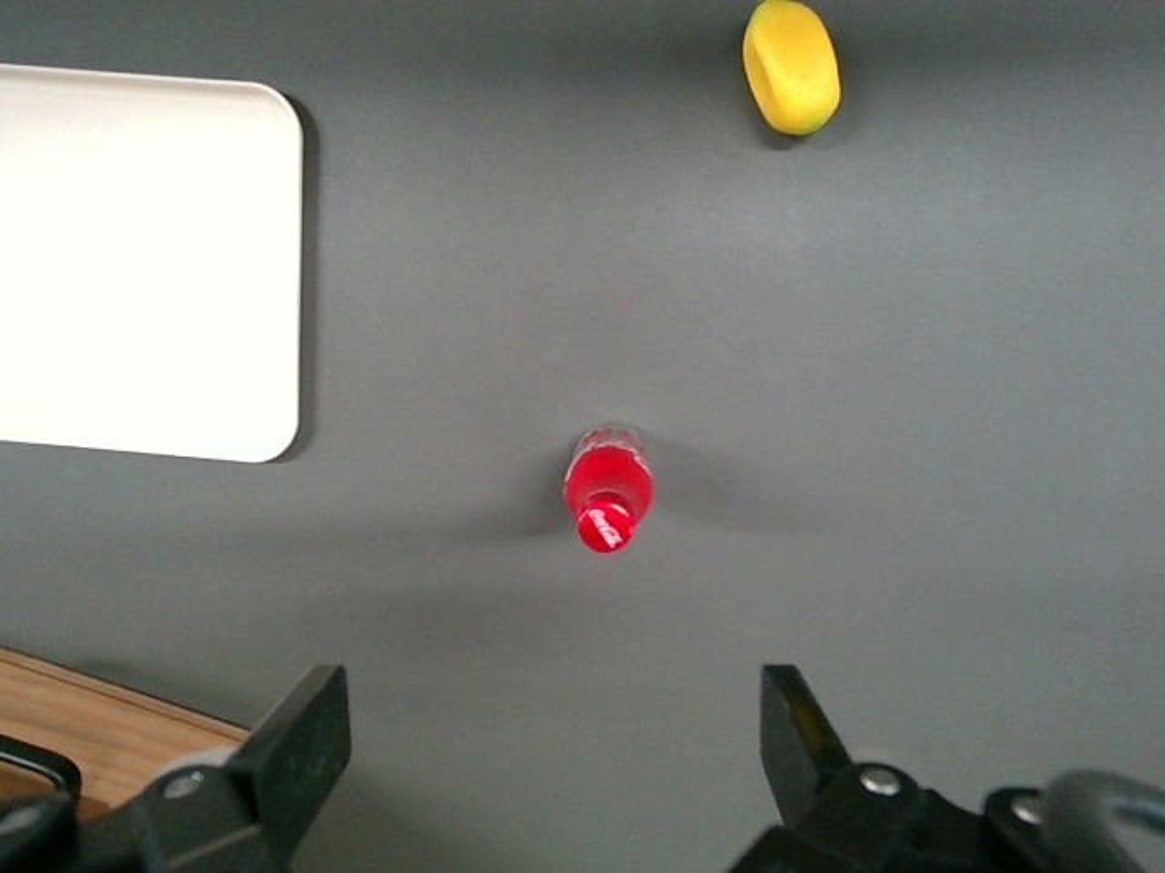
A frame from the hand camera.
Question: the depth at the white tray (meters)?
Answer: 0.498

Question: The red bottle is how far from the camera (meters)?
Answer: 0.360

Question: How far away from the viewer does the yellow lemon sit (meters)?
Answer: 0.430

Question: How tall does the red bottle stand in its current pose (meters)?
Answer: 0.180

